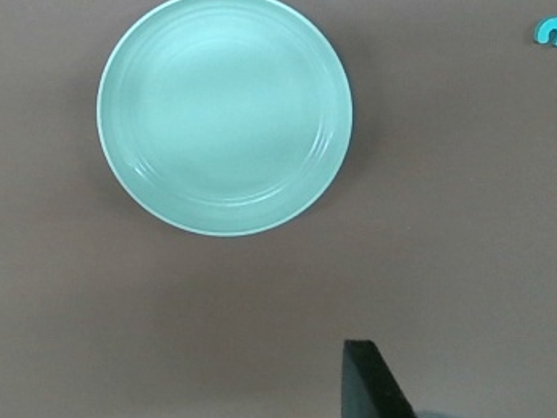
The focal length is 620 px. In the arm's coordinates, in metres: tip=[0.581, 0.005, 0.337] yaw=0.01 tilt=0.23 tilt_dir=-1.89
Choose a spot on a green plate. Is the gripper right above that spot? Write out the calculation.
Green plate: pixel (226, 99)
Spot straight below the gripper: (219, 72)
Gap right in the picture ~ 0.005 m
Gap up in the picture ~ -0.021 m
Picture right, in the arm's axes = (cos(yaw), sin(yaw)) = (cos(0.01), sin(0.01)) = (1.000, 0.010)
Picture up, in the arm's axes = (-sin(yaw), cos(yaw)) = (-0.010, 1.000)
Move = gap right * picture right + gap up * picture up = 0.005 * (1.000, 0.010) + (-0.021) * (-0.010, 1.000) = (0.005, -0.021) m
Goal = tip + move = (0.581, 0.005) + (0.005, -0.021) = (0.586, -0.016) m
Distance to move = sqrt(0.005**2 + (-0.021)**2) = 0.022 m
Lined up (within 0.02 m)? 0.022 >= 0.02, so no
